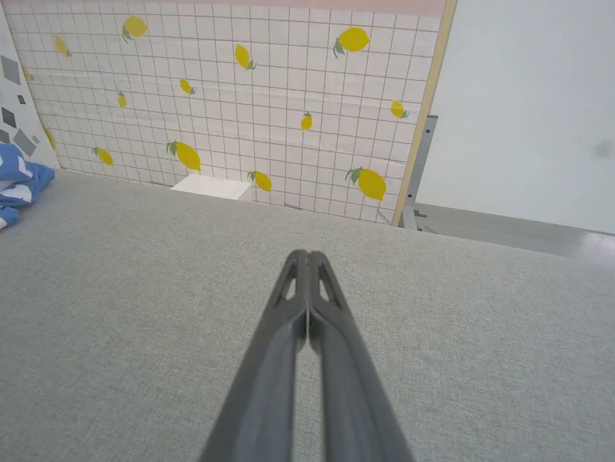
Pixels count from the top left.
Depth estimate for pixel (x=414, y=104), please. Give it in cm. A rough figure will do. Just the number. 78
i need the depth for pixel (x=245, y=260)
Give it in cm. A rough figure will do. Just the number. 33
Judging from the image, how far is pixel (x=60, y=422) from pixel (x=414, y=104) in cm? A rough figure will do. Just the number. 84
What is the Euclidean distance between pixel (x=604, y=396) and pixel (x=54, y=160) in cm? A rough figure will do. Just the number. 154
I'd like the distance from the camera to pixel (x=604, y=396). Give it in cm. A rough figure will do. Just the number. 24
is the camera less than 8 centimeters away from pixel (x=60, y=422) No.
